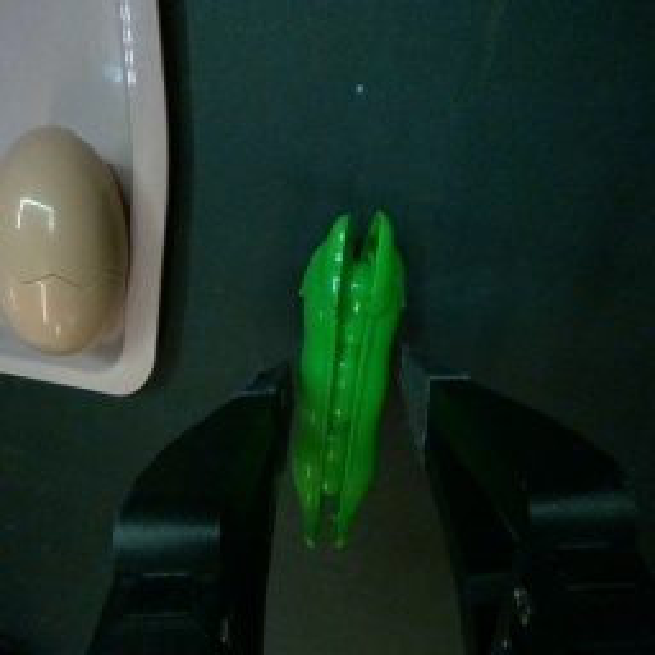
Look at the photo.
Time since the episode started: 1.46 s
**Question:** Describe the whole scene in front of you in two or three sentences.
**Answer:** I'm looking down at a dark surface with a shiny green plastic pea pod between my black gripper fingers. To the left, partly out of view, is a pale pinkish-white tray holding a glossy brown egg with a zigzag line across it. The lighting is dim.

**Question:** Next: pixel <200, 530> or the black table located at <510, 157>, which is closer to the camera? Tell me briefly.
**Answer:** I'd say pixel <200, 530>.

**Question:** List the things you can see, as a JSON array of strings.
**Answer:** ["green toy pea pod", "brown egg with a zigzag line", "pale tray", "dark surface", "black gripper fingers"]

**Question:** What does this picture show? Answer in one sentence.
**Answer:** A green toy pea pod lies on a dark surface between my two black gripper fingers, with a brown egg on a pale tray at the left.

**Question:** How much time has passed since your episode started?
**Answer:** 1.46 s have passed since the episode started.

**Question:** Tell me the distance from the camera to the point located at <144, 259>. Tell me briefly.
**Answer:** 0.165 m from the camera.

